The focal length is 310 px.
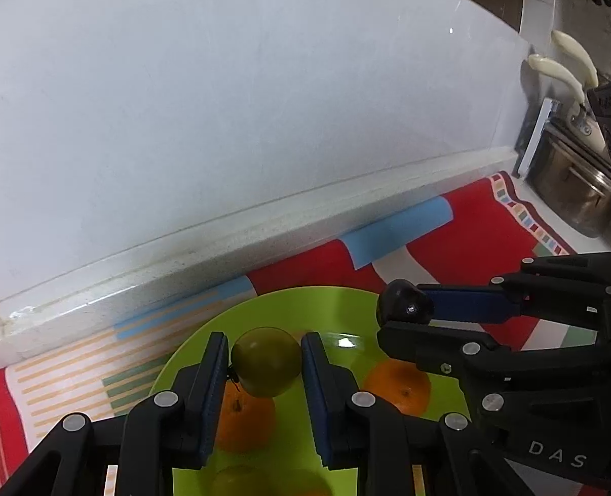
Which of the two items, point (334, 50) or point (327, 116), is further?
point (327, 116)

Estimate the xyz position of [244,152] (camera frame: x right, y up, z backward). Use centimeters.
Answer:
(-3.6, 5.9, -18.2)

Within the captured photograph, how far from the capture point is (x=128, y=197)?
154 millimetres

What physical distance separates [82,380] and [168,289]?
0.295 feet

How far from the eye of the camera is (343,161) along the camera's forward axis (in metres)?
0.24

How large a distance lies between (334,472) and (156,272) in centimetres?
16.7

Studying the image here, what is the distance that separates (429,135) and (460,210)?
101 mm

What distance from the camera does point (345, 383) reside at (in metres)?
0.09

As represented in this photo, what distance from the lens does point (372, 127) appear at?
23.1cm

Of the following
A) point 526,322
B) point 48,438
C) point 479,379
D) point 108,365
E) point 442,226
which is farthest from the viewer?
point 442,226

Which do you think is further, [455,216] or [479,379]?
[455,216]

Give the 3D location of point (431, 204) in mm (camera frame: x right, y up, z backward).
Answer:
(137, 47, -316)

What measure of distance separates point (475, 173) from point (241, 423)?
394mm

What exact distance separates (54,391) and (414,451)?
21.4 cm

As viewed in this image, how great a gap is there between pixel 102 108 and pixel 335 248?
0.20 metres

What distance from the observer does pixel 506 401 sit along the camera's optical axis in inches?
2.67

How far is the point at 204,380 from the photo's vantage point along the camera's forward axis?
8.1cm

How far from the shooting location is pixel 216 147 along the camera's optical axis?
0.555ft

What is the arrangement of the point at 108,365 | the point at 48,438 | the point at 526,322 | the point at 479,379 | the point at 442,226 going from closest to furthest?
the point at 48,438 < the point at 479,379 < the point at 108,365 < the point at 526,322 < the point at 442,226

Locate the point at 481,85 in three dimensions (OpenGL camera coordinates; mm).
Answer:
(208, 186, -283)

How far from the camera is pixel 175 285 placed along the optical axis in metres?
0.20

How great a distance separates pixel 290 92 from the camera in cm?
17.3

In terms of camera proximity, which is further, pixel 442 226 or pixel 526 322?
pixel 442 226
